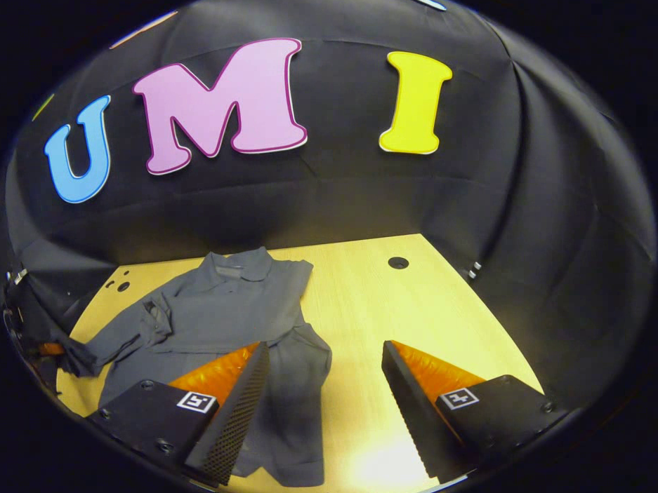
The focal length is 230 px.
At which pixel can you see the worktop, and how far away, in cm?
[363,301], 45.5 cm

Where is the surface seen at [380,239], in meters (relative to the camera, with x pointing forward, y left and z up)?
(0.673, -0.156, 0.025)

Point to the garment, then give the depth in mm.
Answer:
[222, 315], 401 mm

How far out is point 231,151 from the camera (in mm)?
391

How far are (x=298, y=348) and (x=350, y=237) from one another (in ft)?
1.31

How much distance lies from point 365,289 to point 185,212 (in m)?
0.49

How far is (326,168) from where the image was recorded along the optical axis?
1.546 feet

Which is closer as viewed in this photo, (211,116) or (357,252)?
(211,116)

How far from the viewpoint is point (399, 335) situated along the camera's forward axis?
0.37m

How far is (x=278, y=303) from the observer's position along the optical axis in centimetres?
42.3

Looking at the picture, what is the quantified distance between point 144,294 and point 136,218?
0.792ft

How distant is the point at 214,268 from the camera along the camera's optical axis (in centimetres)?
55.0

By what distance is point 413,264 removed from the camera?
1.836 feet

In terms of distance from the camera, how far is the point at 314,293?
0.48 metres

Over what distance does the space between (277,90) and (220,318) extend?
518 mm

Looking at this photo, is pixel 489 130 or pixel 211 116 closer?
pixel 211 116

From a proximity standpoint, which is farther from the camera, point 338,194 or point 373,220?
point 373,220

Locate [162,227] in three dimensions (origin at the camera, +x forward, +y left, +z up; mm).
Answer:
(490, 453, 62)

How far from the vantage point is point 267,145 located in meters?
0.40
